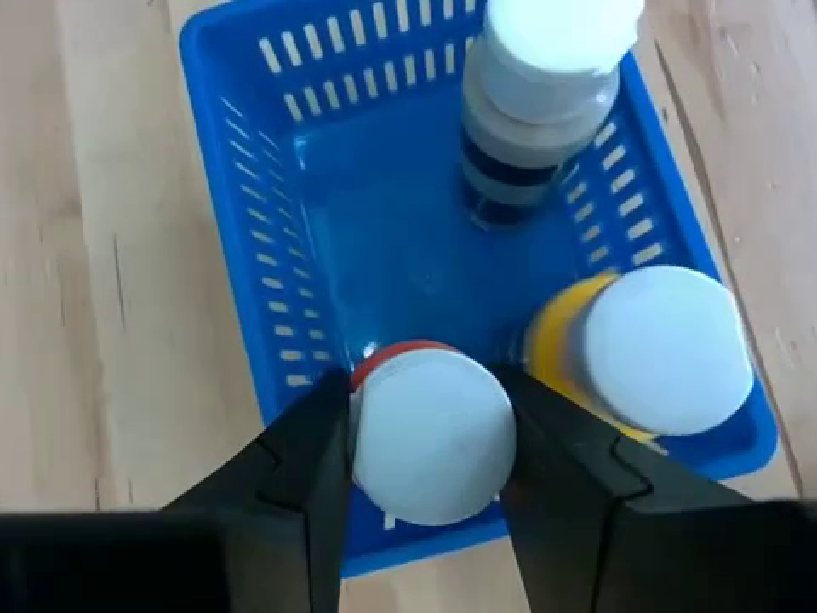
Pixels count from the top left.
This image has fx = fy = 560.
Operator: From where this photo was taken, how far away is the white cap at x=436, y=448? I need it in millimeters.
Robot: 85 millimeters
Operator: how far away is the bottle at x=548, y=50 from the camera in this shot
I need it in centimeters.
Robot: 9.4 centimeters
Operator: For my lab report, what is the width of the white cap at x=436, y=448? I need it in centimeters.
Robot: 2.5 centimeters
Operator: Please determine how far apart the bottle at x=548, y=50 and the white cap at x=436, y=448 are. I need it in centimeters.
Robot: 6.9 centimeters
